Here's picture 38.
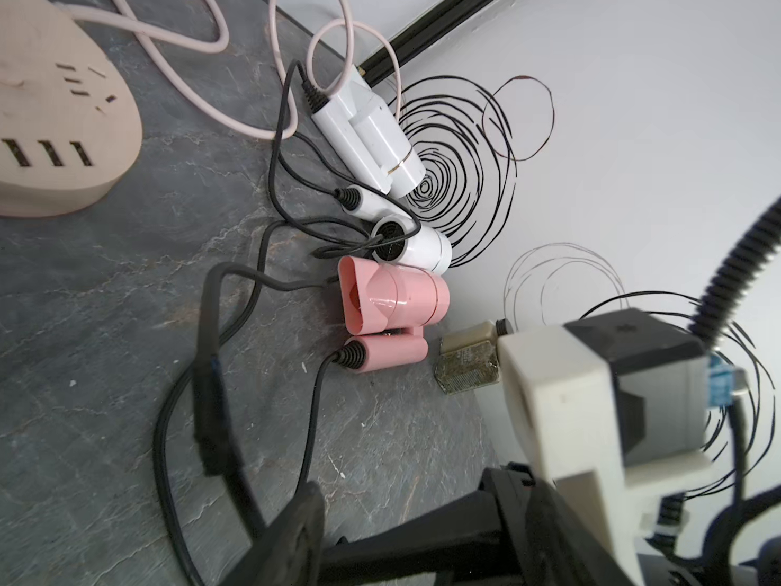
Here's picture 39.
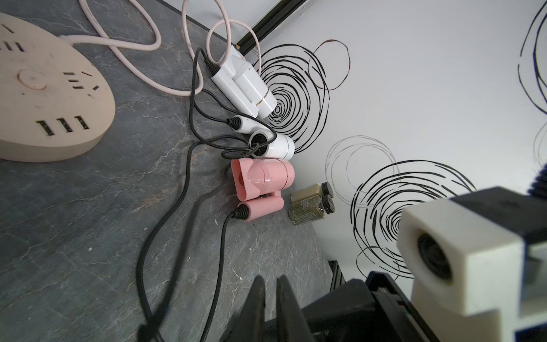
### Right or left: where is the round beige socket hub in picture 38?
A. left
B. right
A. left

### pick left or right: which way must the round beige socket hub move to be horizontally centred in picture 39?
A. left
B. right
B. right

